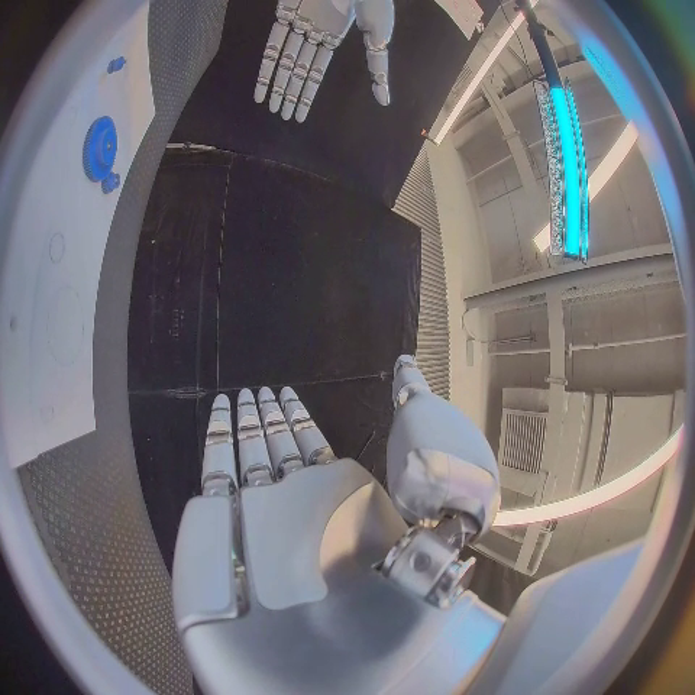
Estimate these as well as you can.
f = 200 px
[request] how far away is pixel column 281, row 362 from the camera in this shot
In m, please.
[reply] 0.788
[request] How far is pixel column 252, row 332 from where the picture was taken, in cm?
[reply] 73.2
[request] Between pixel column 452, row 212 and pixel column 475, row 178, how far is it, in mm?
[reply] 1075
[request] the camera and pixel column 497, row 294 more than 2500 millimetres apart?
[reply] No
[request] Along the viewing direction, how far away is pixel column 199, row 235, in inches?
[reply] 24.0
